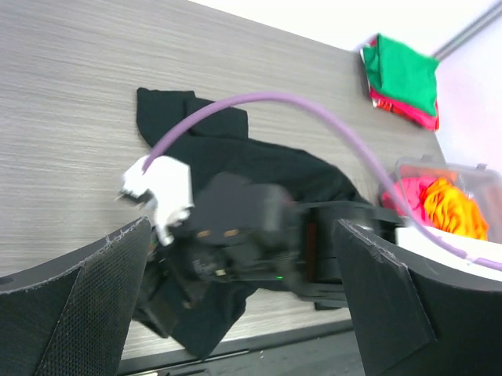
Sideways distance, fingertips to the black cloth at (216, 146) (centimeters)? 5.7 cm to the left.
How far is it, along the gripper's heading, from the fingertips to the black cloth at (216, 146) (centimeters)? 33.6 cm.
